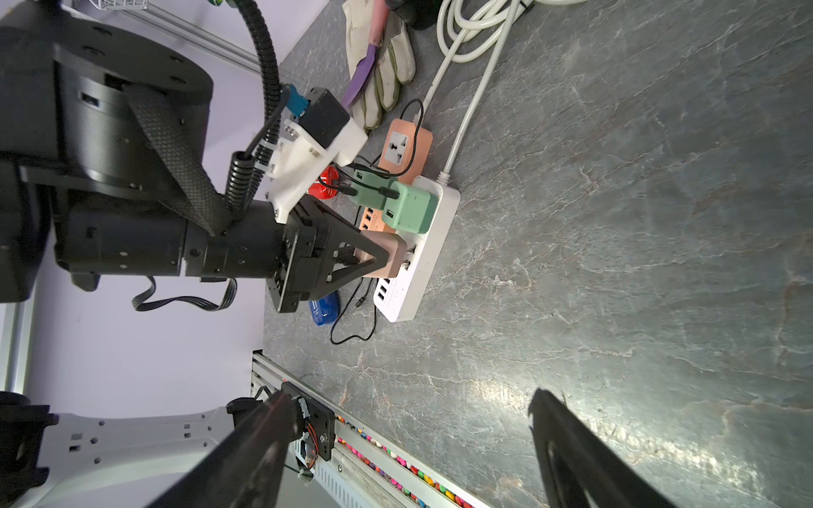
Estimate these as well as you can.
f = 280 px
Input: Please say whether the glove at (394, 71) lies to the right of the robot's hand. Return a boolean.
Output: False
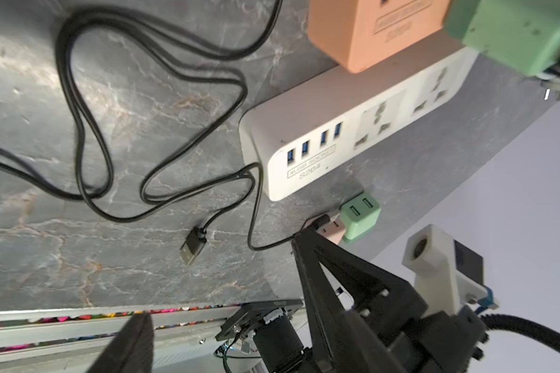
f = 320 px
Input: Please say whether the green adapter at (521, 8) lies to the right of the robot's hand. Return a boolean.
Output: True
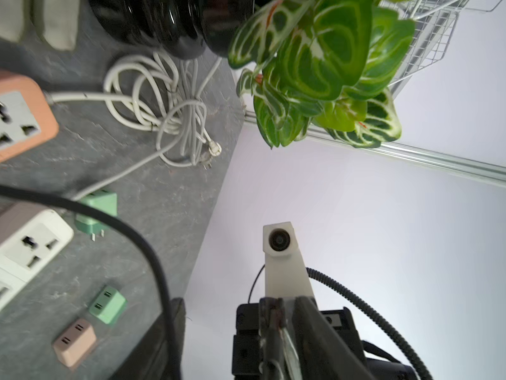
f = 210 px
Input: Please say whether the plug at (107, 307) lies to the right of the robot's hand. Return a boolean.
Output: False
